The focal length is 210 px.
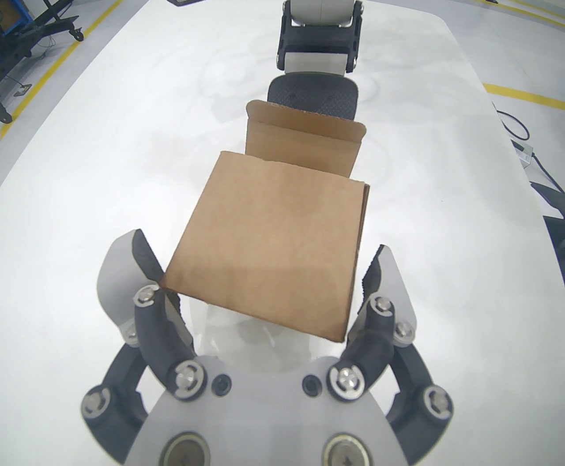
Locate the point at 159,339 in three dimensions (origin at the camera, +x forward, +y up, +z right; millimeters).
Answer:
(68, -34, -36)

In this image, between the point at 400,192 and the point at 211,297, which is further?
the point at 400,192

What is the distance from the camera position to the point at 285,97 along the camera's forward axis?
0.449ft

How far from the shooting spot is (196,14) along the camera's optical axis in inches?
13.63

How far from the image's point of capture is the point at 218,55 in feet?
0.961

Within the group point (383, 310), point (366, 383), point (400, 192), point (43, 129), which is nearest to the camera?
point (366, 383)

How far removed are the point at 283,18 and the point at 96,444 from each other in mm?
309

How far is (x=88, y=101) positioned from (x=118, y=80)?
0.050 metres

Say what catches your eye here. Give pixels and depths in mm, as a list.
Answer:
- carton (275, 206): 108 mm

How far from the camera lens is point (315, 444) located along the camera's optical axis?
0.047m

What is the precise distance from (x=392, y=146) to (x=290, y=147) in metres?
0.174

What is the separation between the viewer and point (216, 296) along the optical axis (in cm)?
8.9

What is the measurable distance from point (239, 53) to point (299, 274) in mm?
353

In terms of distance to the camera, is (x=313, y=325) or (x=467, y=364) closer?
(x=313, y=325)

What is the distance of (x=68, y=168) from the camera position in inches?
8.52

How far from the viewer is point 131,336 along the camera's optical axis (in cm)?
7.8

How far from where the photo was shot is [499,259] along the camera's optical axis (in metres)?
0.180

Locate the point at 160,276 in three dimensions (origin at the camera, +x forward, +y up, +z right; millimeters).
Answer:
(92, -18, -48)
